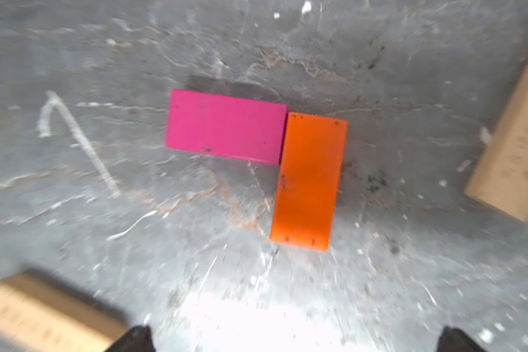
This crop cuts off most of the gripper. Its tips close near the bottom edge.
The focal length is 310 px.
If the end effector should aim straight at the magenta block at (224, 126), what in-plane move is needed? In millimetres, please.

left: 40 / up: 36

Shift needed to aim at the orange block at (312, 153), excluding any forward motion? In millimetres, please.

right: 4 / up: 26

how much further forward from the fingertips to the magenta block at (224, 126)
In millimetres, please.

82

